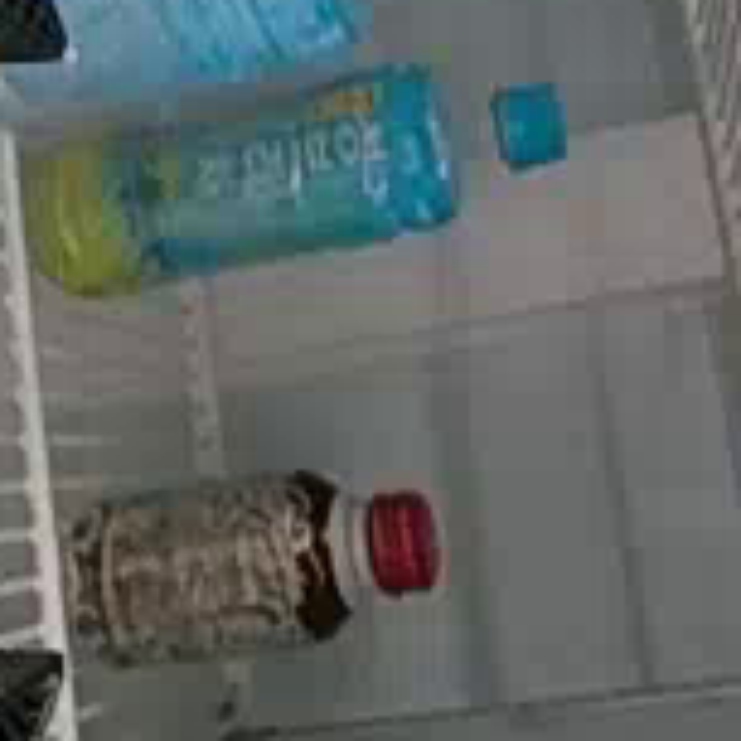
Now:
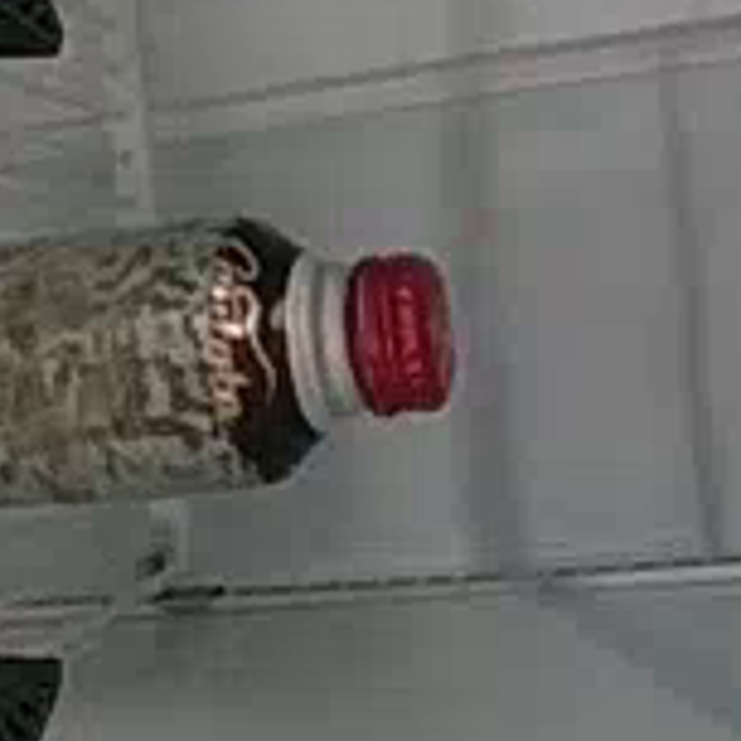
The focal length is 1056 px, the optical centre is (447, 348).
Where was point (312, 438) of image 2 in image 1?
[346, 613]
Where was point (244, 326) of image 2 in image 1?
[304, 544]
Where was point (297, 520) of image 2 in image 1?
[331, 675]
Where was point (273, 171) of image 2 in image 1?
[307, 410]
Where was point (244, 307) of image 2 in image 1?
[303, 532]
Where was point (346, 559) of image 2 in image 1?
[369, 704]
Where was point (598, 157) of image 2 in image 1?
[544, 392]
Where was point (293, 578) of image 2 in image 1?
[329, 721]
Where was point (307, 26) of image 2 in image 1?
[329, 305]
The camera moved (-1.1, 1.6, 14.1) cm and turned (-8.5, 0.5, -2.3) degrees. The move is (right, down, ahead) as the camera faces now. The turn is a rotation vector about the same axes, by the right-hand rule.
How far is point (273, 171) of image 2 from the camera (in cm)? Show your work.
In image 1: (307, 410)
Lens distortion: small
With the camera's turn undone = (307, 410) rotated by (8.5, -0.5, 2.3) degrees = (298, 247)
Parallax in y = 247 − 171 = 76 px
Pixels from centre = 247 − 348 = -101 px
Depth = (focal length × move down − pixels from centre × move ahead) / parallax = (1056 × 1.6 − (-101) × 14.1) / 76 = (1689.6 − (-1424.1)) / 76 = 3113.7 / 76 = 41.0 cm
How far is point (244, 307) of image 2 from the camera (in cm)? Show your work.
In image 1: (303, 532)
Lens distortion: small
With the camera's turn undone = (303, 532) rotated by (8.5, -0.5, 2.3) degrees = (292, 368)
Parallax in y = 368 − 307 = 61 px
Pixels from centre = 368 − 348 = 20 px
Depth = (focal length × move down − pixels from centre × move ahead) / parallax = (1056 × 1.6 − 20 × 14.1) / 61 = (1689.6 − 282) / 61 = 1407.6 / 61 = 23.1 cm
